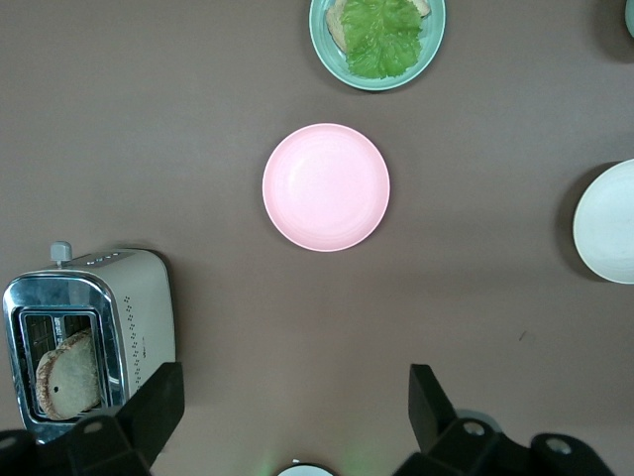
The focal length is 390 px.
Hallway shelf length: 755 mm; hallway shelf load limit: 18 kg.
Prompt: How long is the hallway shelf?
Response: 755 mm

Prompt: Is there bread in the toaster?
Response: Yes, a slice is in it.

Prompt: Estimate, in the real 3D scene, the distance from the pink plate @ (325, 186) to the surface at (462, 77). Use inches. No need to be exact.
Response: Approx. 11 in

Prompt: Between the surface at (374, 445) and the surface at (499, 253), how far is it (inches)? No need to be exact.
Response: Approx. 16 in

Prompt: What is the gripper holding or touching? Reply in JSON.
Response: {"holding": null, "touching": null}

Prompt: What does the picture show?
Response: A robot gripper's black fingers are over a grey surface with a toaster holding bread, an empty pink plate, a white dish and a green dish with lettuce on bread.

Prompt: Say how far the surface at (568, 193) is from the surface at (372, 59). Use inches. No need to be exact.
Response: Approx. 15 in

Prompt: What's the z-distance of the surface at (374, 445) from the camera (inches)? No need to be exact.
Response: Approx. 27 in

